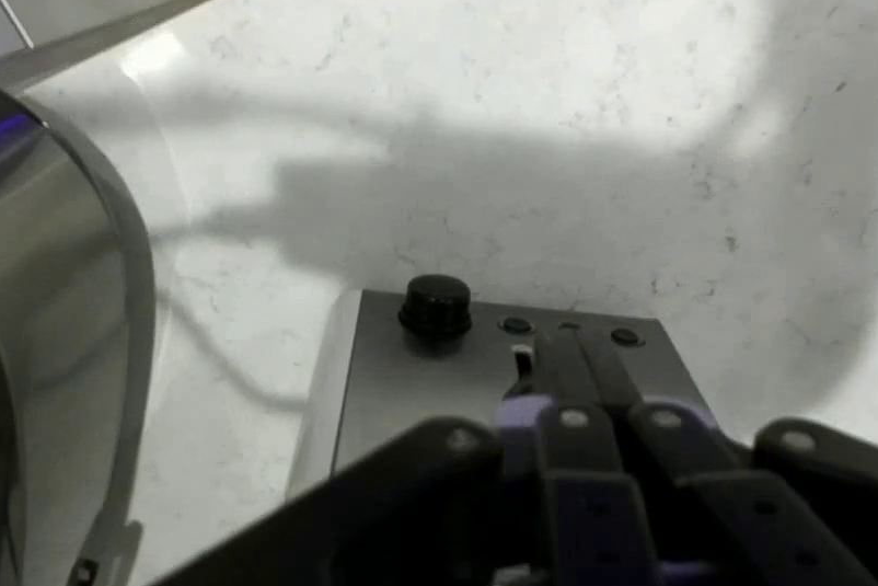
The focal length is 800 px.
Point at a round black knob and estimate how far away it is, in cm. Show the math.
Pixel: (435, 316)
Opposite edges: (402, 307), (469, 307)
Span in pixels = 469 - 402 = 67 px
Physical span ≈ 2.6 cm
Distance = focal length * physical span / span in pixels = 800 * 2.6 / 67 = 31.0 cm
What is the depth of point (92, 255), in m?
0.289
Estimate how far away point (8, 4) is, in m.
0.554
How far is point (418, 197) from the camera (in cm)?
35.1
